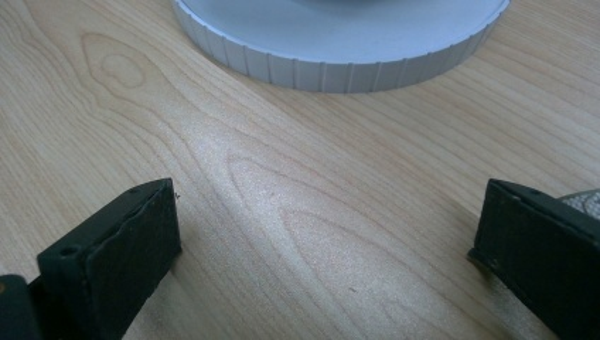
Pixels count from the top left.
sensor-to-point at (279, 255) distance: 3.7in
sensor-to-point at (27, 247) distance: 3.7in
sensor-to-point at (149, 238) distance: 2.7in
